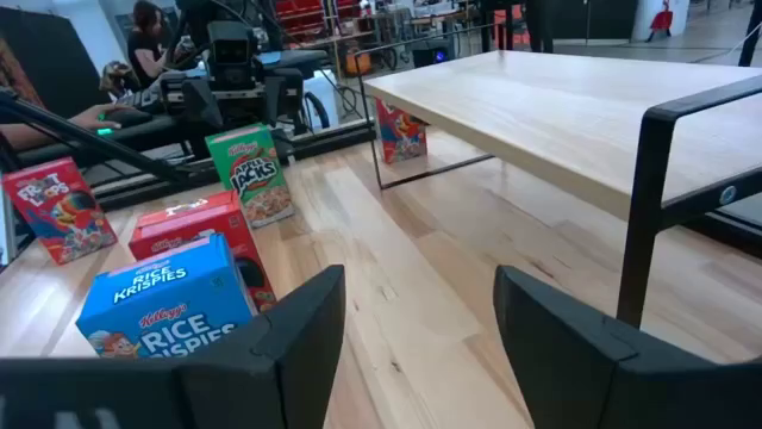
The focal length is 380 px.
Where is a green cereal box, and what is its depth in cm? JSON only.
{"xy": [242, 148], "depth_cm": 46.2}
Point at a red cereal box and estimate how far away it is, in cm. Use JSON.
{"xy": [49, 191], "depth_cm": 49.2}
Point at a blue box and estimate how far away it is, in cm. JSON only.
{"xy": [164, 304], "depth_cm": 20.4}
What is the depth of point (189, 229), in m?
0.269
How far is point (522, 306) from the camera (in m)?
0.087
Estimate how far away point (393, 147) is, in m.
0.627
